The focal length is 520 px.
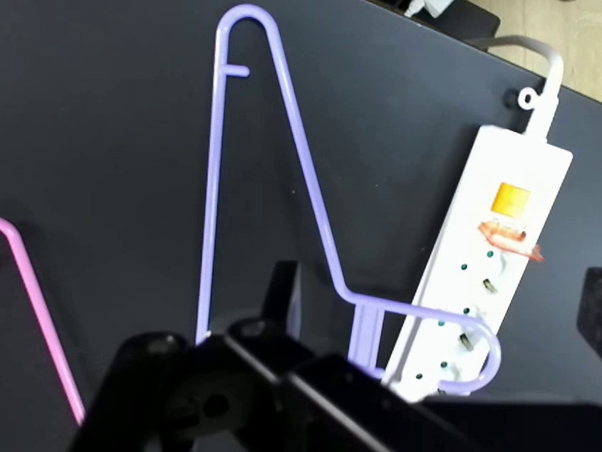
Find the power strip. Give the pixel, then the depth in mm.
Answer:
(516, 157), 308 mm

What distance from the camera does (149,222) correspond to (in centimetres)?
35.1

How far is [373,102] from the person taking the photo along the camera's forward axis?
332 mm

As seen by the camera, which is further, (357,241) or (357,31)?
(357,241)

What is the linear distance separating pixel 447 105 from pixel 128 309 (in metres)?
0.25

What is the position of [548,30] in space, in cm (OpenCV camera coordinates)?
(53.1, -42.0, 108.0)

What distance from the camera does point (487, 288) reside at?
1.115 feet

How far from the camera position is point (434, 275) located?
345 millimetres

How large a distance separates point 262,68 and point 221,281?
0.469 feet

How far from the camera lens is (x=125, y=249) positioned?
35.5 centimetres

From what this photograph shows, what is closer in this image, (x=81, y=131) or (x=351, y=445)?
(x=351, y=445)

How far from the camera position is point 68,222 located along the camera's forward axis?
13.78 inches

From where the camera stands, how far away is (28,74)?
0.33 meters

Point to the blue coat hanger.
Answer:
(365,332)

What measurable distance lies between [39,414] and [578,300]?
1.303ft

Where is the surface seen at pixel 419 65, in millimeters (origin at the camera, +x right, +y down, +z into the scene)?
(75, -102, 326)

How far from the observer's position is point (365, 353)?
1.112 ft

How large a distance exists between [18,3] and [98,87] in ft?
0.20

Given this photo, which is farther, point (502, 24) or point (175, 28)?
point (502, 24)
